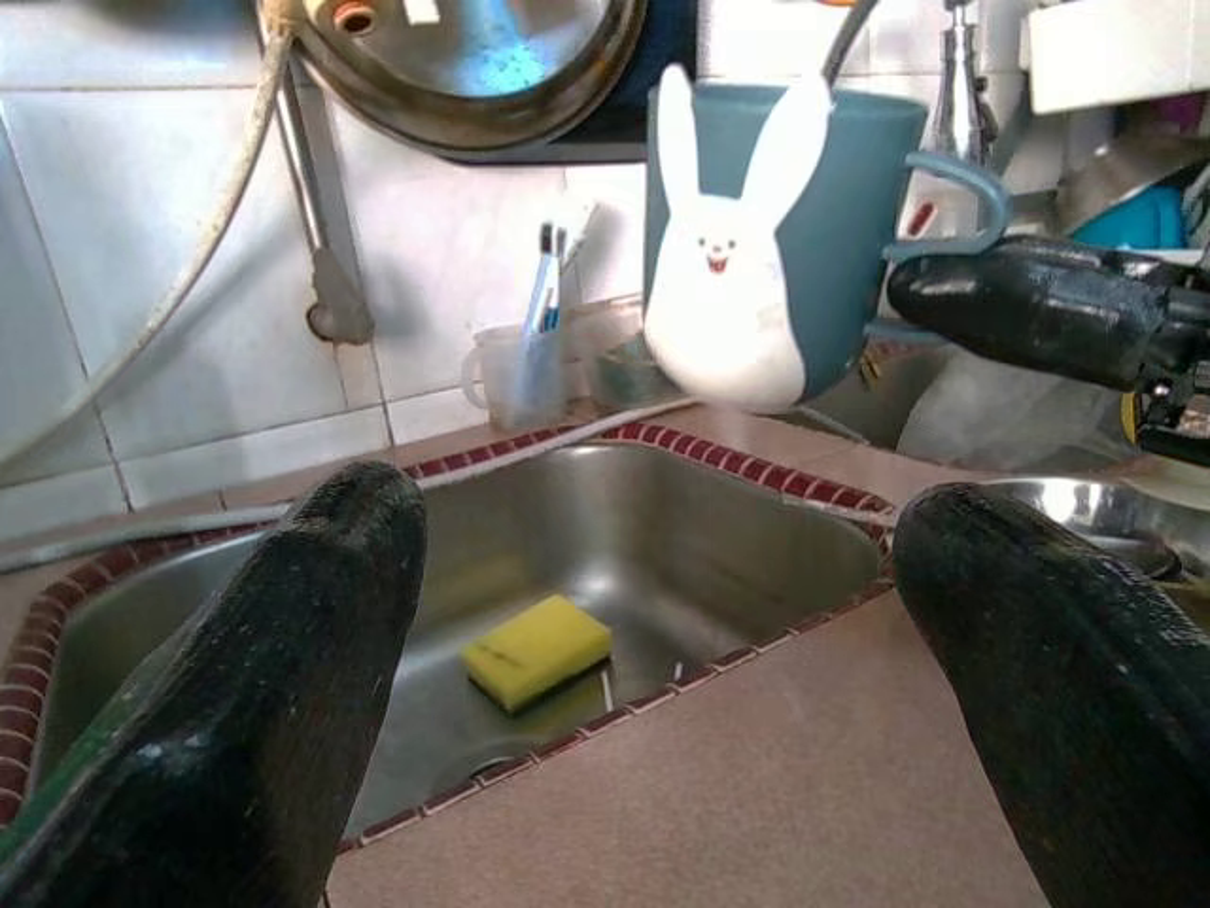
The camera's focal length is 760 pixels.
I'm about to grab the cup at (522, 373). How wide is it in mm?

approximately 85 millimeters

Please estimate the real-world length of the yellow sponge, taking its longest visible dimension. Answer in mm.

approximately 96 millimeters

Depth estimate for the yellow sponge, please. Answer in mm.

approximately 564 millimeters

From the camera, how far is the cup at (522, 373) in mm?

approximately 610 millimeters

